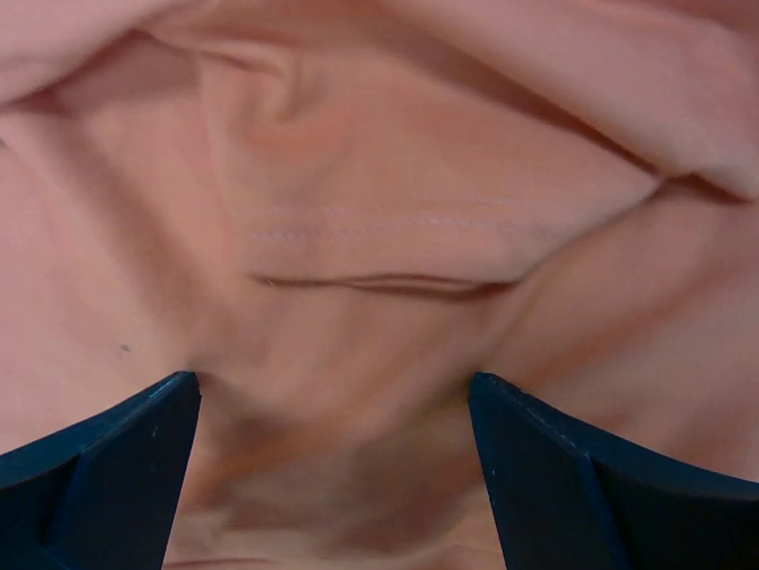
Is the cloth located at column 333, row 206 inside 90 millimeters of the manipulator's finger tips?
Yep.
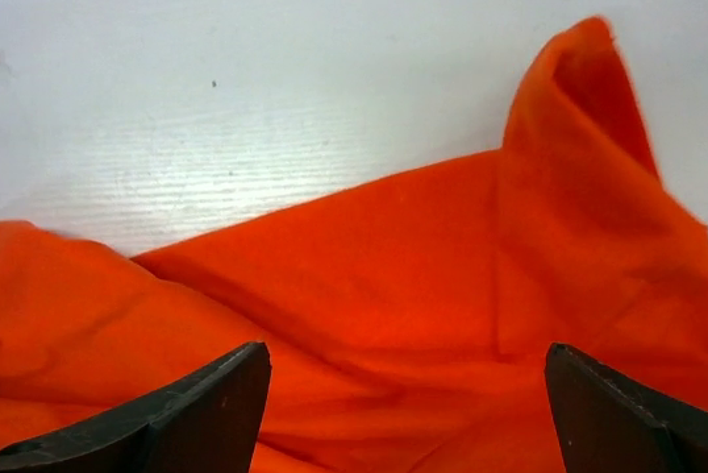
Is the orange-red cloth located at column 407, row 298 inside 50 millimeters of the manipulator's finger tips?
Nope.
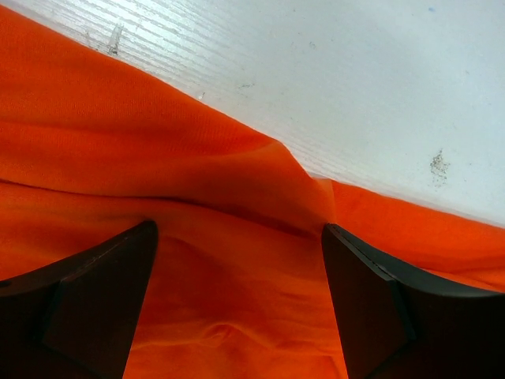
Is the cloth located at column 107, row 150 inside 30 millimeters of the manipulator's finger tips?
Nope.
